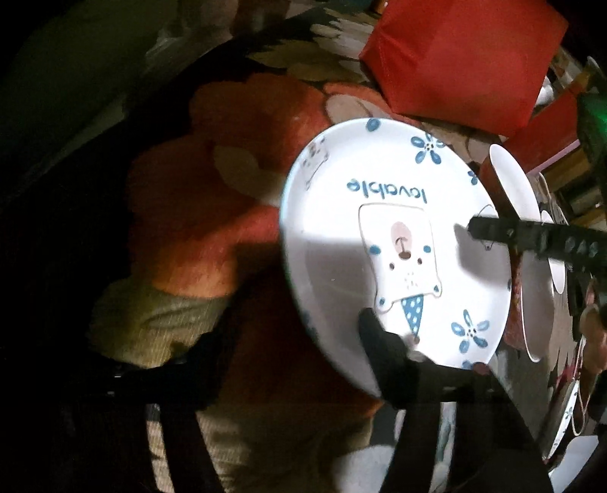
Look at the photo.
In terms of depth, which comes first from the camera: the spot at pixel (345, 60) or the spot at pixel (425, 348)?
(A) the spot at pixel (425, 348)
(B) the spot at pixel (345, 60)
A
The spot at pixel (483, 167) vs the spot at pixel (447, 343): is the first one farther from the camera?
(A) No
(B) Yes
B
The spot at pixel (268, 293) nearer to the lens than the spot at pixel (307, 288)?
(A) No
(B) Yes
A
How far back from the lens is the spot at pixel (307, 264)?
(A) 2 inches
(B) 9 inches
(C) 1 inch
(D) 5 inches
D
If I drew a straight line from the spot at pixel (345, 60) to the spot at pixel (447, 343), how long would it be?
(A) 13 inches
(B) 27 inches
A
What is the Euclidean distance between the spot at pixel (268, 293) and the spot at pixel (425, 348)?
(A) 4 inches
(B) 9 inches
A
